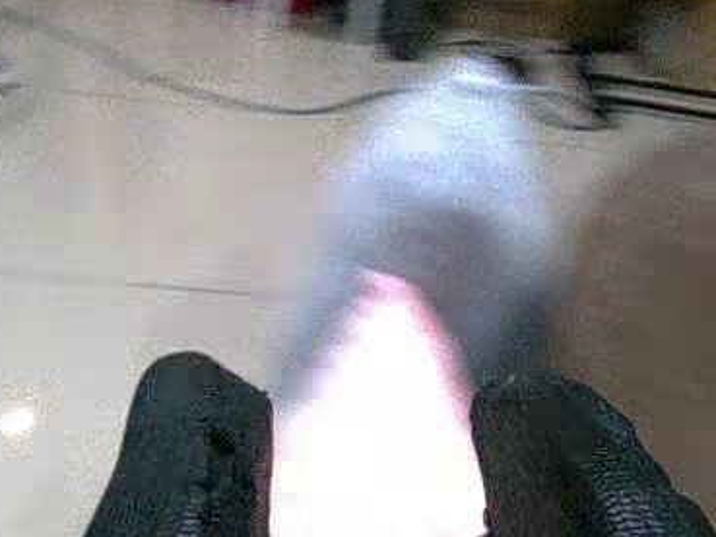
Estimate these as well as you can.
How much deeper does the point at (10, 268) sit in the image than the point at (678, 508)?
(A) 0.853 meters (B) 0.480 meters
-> (A)
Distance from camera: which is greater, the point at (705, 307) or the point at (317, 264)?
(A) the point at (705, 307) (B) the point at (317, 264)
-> (B)
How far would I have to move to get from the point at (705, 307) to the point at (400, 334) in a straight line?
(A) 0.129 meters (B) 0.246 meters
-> (A)
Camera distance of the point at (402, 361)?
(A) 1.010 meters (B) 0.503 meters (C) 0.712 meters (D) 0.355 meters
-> (D)
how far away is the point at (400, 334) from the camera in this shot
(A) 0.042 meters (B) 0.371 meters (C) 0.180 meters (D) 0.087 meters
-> (B)
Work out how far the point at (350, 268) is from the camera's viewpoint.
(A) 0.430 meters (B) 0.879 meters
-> (A)
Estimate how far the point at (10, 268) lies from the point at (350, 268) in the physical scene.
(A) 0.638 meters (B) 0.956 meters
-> (A)
